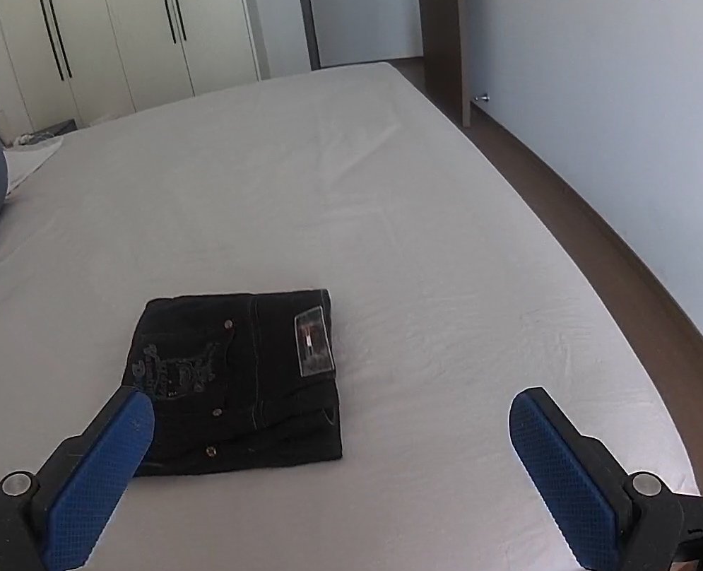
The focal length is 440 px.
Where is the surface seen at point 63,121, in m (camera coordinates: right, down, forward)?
(-2.127, -1.200, 2.546)

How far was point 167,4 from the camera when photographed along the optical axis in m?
2.189

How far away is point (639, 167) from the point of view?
1.274 meters

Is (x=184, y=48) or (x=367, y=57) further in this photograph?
(x=367, y=57)

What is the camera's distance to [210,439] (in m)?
0.405

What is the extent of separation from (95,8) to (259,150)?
92.00 inches

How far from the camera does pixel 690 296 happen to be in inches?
45.11

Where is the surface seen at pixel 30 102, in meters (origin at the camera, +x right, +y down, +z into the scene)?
(-2.399, -1.359, 2.392)

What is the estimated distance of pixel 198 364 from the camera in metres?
0.500

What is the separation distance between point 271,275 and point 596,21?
4.951ft

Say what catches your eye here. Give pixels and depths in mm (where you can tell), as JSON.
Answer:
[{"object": "bed", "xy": [414, 249], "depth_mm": 655}, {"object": "wall", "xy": [696, 129]}]

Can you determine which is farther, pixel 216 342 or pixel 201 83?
pixel 201 83

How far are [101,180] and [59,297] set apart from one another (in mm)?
556

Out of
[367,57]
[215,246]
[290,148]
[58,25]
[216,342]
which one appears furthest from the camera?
[367,57]

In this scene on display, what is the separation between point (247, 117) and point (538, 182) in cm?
145.0

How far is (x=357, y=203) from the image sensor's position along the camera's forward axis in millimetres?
781

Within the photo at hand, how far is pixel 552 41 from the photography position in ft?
5.042

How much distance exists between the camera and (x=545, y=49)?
63.55 inches
